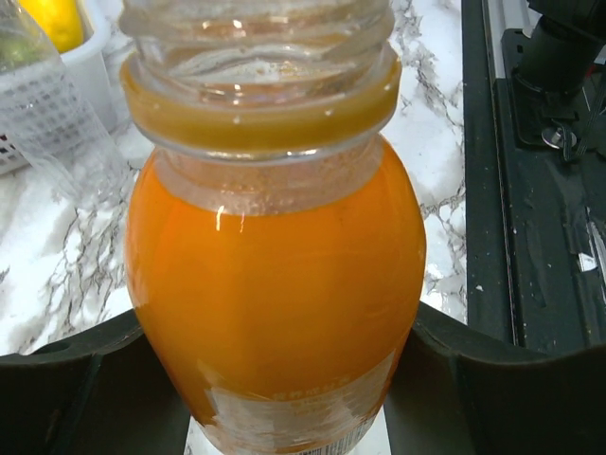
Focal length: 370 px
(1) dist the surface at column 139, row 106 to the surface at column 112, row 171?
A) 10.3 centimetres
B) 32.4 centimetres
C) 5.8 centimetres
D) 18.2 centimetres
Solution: B
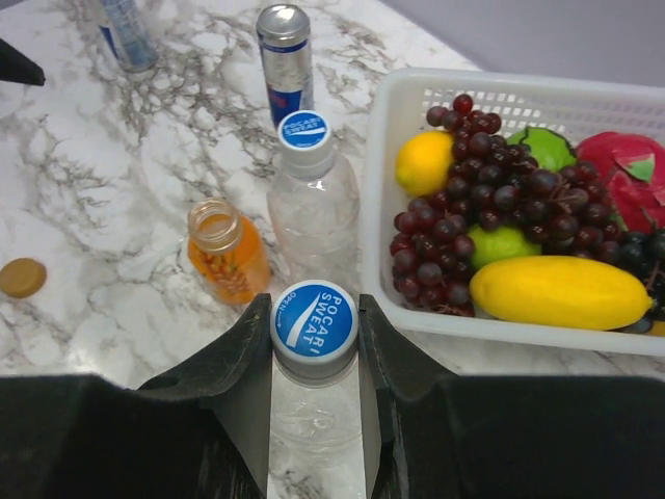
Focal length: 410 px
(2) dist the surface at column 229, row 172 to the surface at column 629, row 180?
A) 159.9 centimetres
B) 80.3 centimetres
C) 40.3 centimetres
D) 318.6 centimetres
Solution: C
